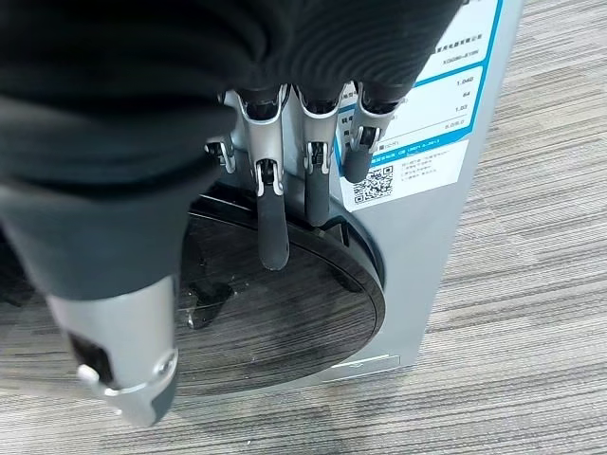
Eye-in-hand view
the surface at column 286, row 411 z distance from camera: 55.0 cm
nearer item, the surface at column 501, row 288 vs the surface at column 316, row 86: The surface at column 316, row 86
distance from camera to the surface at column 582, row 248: 56.5 cm
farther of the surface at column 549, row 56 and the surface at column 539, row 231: The surface at column 549, row 56
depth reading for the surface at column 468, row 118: 14.5 cm
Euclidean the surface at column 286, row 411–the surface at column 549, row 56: 121.0 cm
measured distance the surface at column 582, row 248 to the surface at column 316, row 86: 73.8 cm
